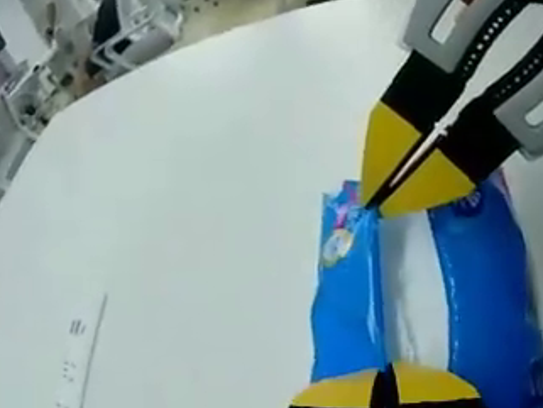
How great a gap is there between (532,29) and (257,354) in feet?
1.26

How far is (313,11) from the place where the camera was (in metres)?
0.46

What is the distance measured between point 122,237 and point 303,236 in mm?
192

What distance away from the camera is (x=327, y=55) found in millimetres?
364

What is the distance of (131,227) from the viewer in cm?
32.7

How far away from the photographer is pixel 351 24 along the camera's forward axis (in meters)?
0.39

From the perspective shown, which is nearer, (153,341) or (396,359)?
(396,359)

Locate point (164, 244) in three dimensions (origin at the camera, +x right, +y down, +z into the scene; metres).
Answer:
(-0.091, 0.032, 0.291)

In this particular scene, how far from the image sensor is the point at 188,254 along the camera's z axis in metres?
0.27

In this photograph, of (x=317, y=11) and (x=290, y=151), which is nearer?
(x=290, y=151)

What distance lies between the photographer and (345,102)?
29.7 centimetres

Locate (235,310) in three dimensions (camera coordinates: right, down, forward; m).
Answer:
(-0.025, 0.067, 0.223)

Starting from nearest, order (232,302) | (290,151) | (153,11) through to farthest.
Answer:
1. (232,302)
2. (290,151)
3. (153,11)

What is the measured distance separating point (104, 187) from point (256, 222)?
247mm

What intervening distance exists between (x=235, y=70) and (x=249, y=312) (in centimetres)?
31.6

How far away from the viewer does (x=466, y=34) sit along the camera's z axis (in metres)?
0.09

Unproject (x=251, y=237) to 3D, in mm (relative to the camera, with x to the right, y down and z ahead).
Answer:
(-15, 23, 252)

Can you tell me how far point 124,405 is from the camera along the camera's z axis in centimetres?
21.8

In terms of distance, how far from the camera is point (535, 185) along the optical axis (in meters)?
0.18

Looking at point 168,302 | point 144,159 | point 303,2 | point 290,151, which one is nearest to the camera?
point 168,302

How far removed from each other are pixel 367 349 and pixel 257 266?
0.413 feet

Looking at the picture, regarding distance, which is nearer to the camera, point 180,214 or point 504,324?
point 504,324

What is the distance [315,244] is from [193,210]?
12.1 cm
